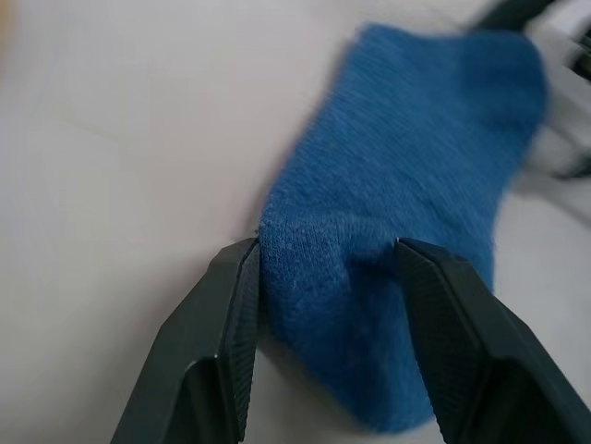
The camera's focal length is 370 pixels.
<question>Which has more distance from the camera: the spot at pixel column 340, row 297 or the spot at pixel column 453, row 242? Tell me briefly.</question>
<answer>The spot at pixel column 453, row 242, I'd say.</answer>
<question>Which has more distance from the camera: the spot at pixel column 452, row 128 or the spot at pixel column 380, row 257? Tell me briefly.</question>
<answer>The spot at pixel column 452, row 128, I'd say.</answer>
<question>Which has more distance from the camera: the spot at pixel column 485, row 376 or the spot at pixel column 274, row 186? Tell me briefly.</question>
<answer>The spot at pixel column 274, row 186, I'd say.</answer>
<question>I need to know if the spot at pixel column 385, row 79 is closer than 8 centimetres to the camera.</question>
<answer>No.</answer>
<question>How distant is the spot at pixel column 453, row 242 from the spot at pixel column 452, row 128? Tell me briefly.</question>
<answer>Close to 4.9 centimetres.</answer>
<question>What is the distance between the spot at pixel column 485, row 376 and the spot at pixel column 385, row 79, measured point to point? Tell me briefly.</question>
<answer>About 11.0 centimetres.</answer>
